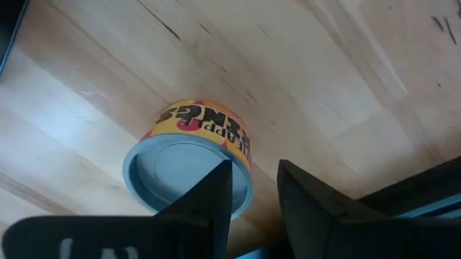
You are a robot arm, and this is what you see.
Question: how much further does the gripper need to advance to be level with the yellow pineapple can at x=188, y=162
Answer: 11 mm.

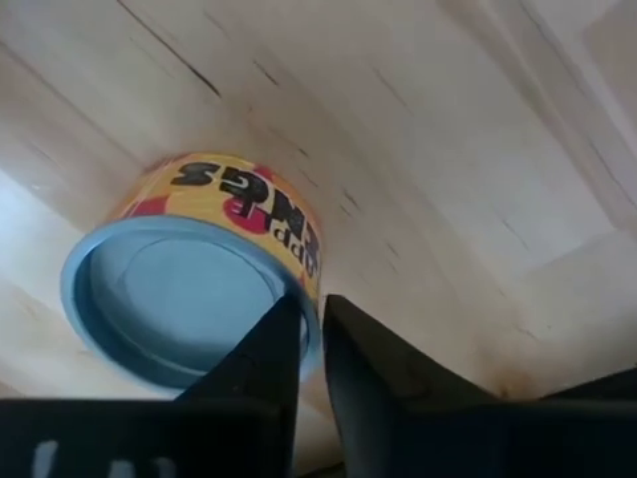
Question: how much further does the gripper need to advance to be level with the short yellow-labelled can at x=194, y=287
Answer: 7 mm.

